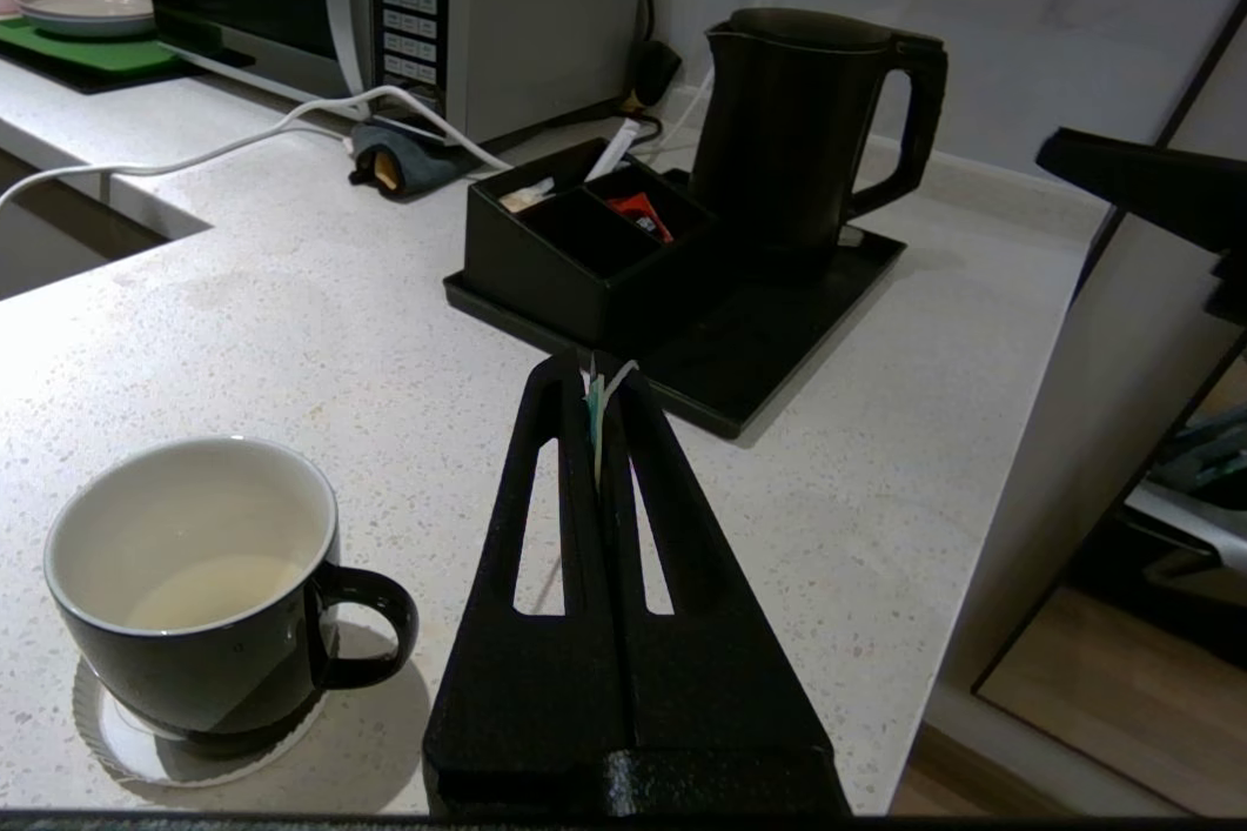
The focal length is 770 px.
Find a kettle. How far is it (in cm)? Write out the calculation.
Position in the image: (800, 126)
Edges: (703, 124), (929, 154)
Span in pixels = √((929 − 703)² + (154 − 124)²) = 228 px
True span ≈ 17.6 cm
Distance = focal length × true span ÷ span in pixels = 770 × 17.6 ÷ 228 = 59.4 cm
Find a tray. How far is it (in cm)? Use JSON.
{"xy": [776, 336], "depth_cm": 54.6}
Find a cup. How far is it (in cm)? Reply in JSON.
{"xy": [195, 596], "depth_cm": 29.9}
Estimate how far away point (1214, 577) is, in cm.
130.7
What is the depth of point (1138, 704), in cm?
118.1
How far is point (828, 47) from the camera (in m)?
0.526
